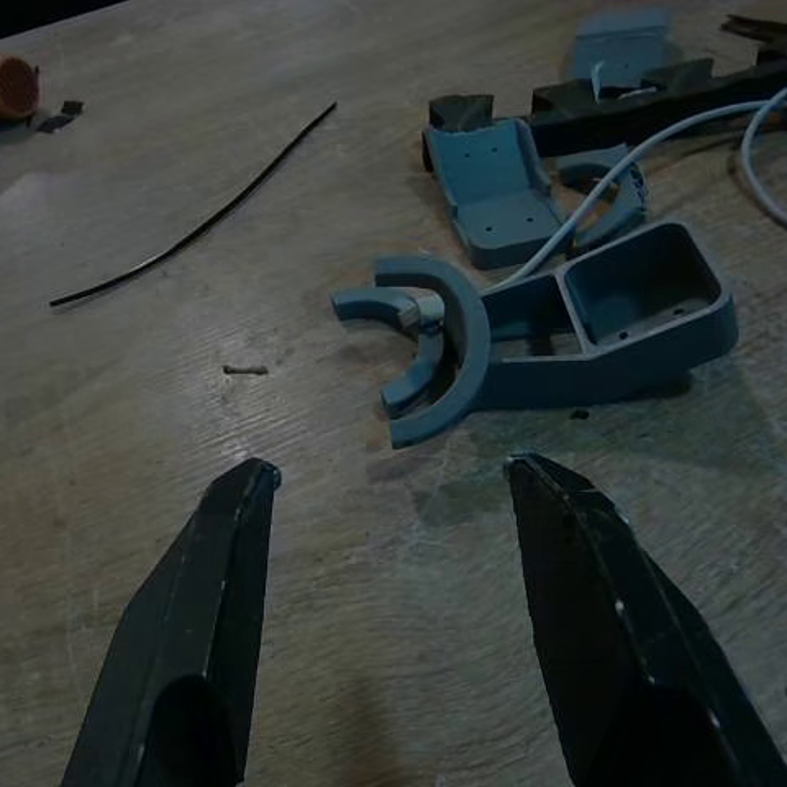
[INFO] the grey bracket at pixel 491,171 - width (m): 0.041
